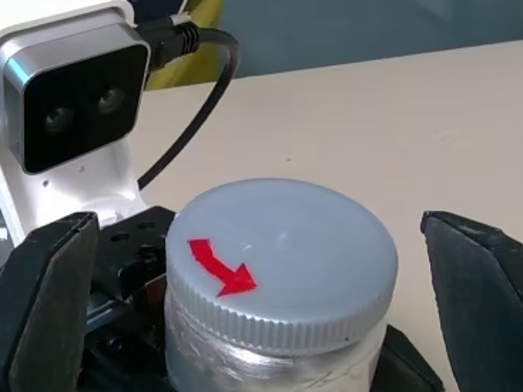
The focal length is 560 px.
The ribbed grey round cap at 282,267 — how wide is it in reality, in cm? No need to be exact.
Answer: 5cm
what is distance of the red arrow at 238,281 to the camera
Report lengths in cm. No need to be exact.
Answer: 12cm
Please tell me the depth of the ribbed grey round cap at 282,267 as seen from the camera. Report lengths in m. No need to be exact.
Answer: 0.12m
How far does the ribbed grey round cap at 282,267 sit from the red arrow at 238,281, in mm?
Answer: 11mm
